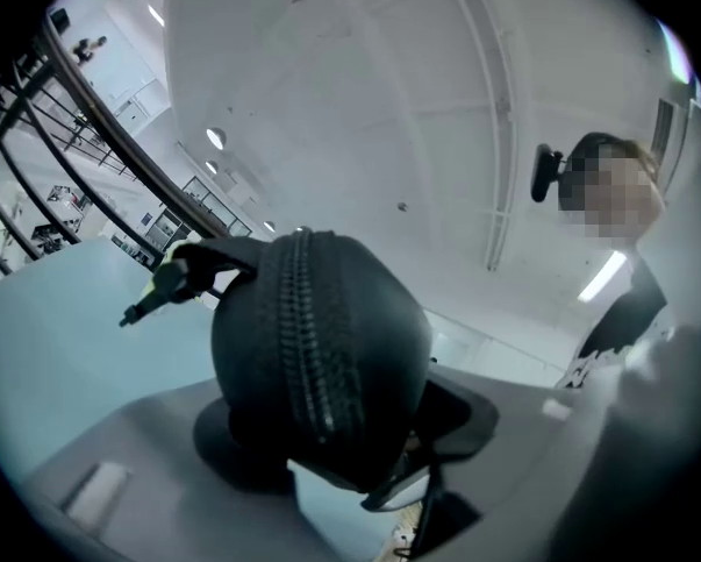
Query: how far between the spot at (306, 191) and the spot at (433, 253)
(Unit: cm)
Result: 387
Query: How much farther than the spot at (435, 282) is the spot at (300, 184) from the camera in cm?
Result: 89
Query: If you measured straight from the spot at (351, 118) to the spot at (248, 150) with a ruler, what would you get in cm?
Result: 375
Query: Along the viewing direction, how far away is the spot at (306, 191) in cm?
Result: 467
Query: Which is more close to camera, the spot at (237, 200) or the spot at (248, 150)?
Result: spot at (248, 150)
Query: How far is the spot at (433, 253) from where the picture was taken in cm?
Result: 392
Query: Q: distance between the spot at (300, 184) and the spot at (435, 282) in cm?
Result: 441
